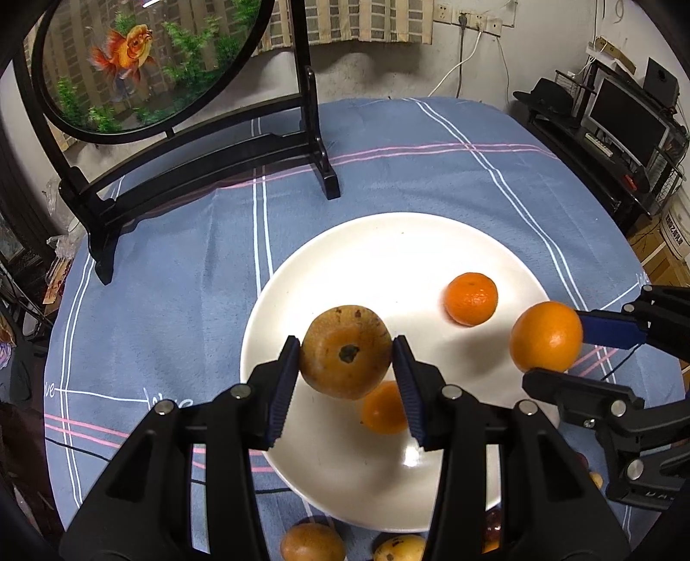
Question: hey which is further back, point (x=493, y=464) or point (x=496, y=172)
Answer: point (x=496, y=172)

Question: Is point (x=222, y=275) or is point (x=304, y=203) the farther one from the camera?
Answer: point (x=304, y=203)

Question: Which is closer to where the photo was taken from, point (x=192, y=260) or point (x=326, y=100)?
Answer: point (x=192, y=260)

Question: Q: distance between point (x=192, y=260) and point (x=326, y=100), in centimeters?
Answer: around 85.5 cm

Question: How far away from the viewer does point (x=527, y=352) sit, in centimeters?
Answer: around 9.0 cm

